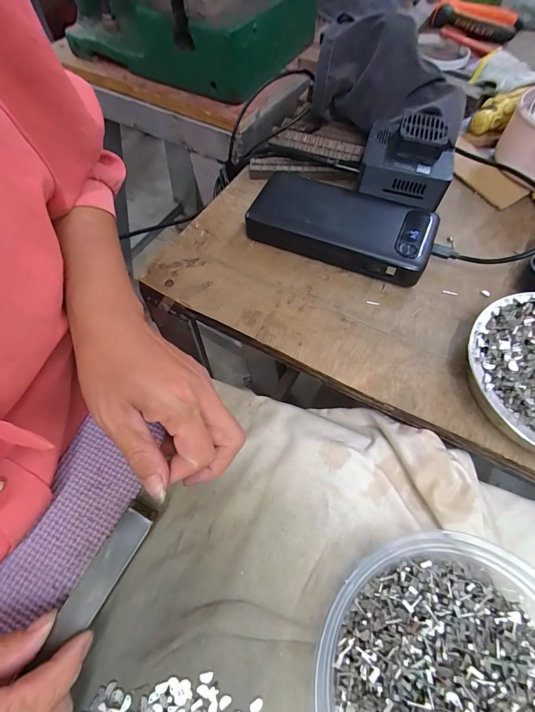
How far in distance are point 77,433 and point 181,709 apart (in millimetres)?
178

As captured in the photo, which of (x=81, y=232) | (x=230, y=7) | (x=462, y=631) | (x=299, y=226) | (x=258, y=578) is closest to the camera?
(x=462, y=631)

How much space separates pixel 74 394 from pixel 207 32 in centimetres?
48.6

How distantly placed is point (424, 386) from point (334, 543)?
123 mm

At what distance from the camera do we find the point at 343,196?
0.30m

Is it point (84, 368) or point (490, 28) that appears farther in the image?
point (490, 28)

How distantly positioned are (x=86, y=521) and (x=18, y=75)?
26.0 centimetres

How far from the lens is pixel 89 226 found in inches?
9.68

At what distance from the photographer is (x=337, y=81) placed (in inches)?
13.53

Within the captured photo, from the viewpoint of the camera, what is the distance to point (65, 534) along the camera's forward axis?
0.748 ft

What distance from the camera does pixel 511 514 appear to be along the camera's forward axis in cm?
24.0

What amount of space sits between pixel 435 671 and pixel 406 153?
1.151 feet

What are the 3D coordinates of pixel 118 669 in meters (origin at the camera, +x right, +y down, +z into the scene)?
(-0.082, 0.174, 0.193)

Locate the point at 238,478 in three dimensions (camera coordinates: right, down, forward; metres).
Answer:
(-0.020, 0.085, 0.241)

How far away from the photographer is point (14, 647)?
0.551 feet

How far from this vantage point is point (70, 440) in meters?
0.26

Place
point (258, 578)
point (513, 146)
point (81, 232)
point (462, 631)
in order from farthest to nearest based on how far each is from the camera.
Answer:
1. point (513, 146)
2. point (81, 232)
3. point (258, 578)
4. point (462, 631)

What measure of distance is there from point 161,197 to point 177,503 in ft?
5.04

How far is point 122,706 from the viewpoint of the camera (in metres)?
0.18

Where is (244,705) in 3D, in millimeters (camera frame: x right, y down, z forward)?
(-12, 187, 186)

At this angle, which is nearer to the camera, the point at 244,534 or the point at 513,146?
the point at 244,534

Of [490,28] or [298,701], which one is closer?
[298,701]

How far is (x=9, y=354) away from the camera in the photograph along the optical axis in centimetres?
17.7
